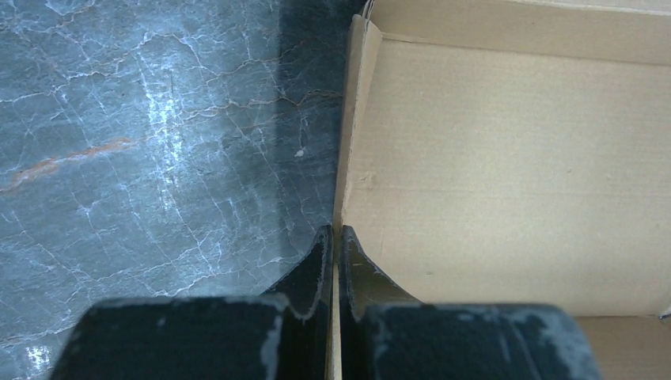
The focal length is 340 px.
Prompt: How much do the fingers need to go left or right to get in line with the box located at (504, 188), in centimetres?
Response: Roughly 10.6 cm right for the box located at (504, 188).

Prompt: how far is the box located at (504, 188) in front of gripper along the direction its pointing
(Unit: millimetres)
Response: Approximately 57 mm.

